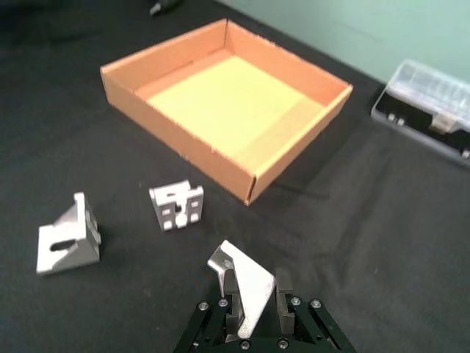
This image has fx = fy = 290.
The true width of the bracket near (177, 202) is four centimetres.
Looking at the bracket near (177, 202) and the box near (232, 101), the camera sits closer to the bracket.
